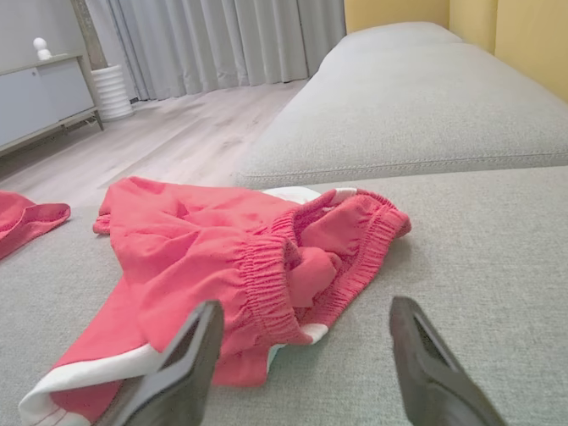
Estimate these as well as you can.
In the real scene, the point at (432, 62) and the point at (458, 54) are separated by 4.7 in, point to point.
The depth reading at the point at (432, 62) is 41.8 in.
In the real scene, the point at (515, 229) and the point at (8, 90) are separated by 108.0 in, point to point.
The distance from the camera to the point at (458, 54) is 44.4 in.
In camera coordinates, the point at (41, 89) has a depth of 103.2 in.
